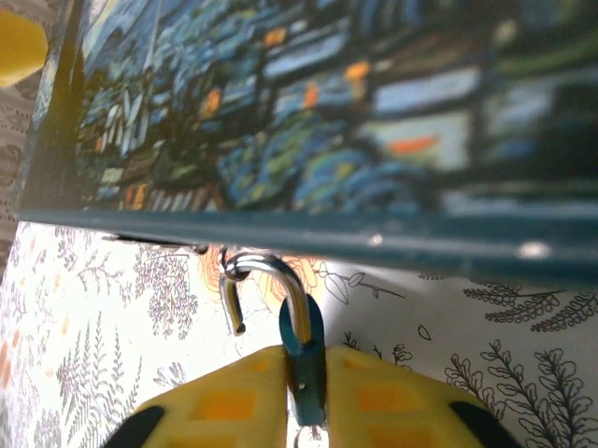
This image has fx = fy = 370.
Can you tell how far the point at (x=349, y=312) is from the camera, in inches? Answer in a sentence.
The point at (x=349, y=312) has a depth from the camera of 4 inches.
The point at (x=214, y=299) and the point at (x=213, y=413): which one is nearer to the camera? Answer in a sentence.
Of the point at (x=214, y=299) and the point at (x=213, y=413), the shallower in depth is the point at (x=213, y=413).
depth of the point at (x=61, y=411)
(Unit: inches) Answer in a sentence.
The camera is separated from the point at (x=61, y=411) by 10 inches.
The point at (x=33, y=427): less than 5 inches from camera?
No
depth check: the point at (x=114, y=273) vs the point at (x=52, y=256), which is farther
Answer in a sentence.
Comparing how far the point at (x=114, y=273) and the point at (x=52, y=256) are from the camera, the farther is the point at (x=52, y=256).
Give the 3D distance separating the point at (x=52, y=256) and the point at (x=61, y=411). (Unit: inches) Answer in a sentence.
In the real scene, the point at (x=52, y=256) and the point at (x=61, y=411) are separated by 6 inches, point to point.
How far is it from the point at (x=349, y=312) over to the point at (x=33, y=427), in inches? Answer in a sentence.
distance from the point at (x=349, y=312) to the point at (x=33, y=427) is roughly 13 inches
